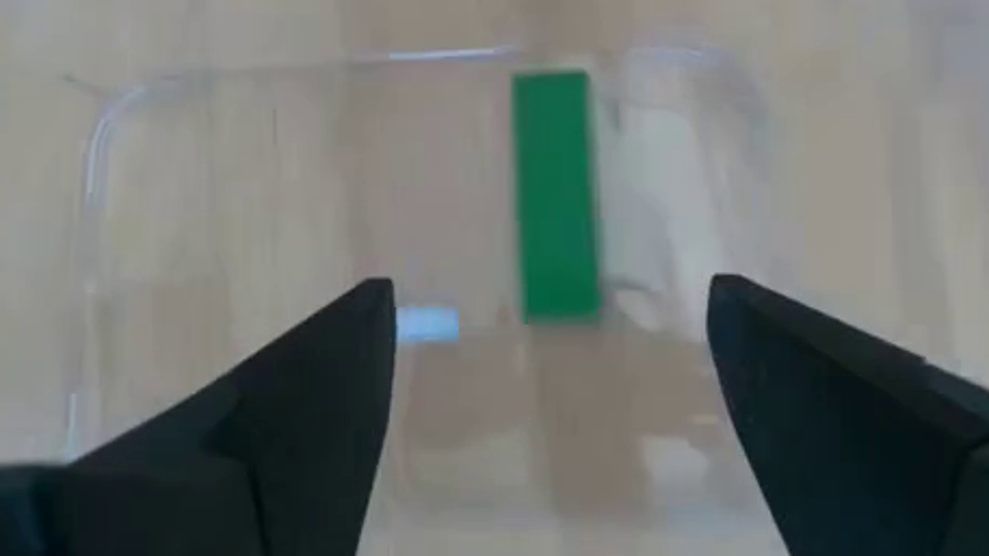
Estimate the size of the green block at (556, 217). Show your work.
Real span ~ 8.6 cm
Edges: (549, 69), (562, 322)
Span in the image = sqrt((562 - 549)**2 + (322 - 69)**2) = 253 px
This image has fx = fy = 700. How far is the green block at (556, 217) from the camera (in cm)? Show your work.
Depth = focal length * real span / span in the image = 700 * 8.6 / 253 = 23.8 cm
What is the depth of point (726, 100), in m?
0.234
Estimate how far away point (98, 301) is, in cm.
24.3
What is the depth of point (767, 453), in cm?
8.7
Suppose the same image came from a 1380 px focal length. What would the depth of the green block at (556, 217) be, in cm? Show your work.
Depth = focal length * real span / span in the image = 1380 * 8.6 / 253 = 46.9 cm
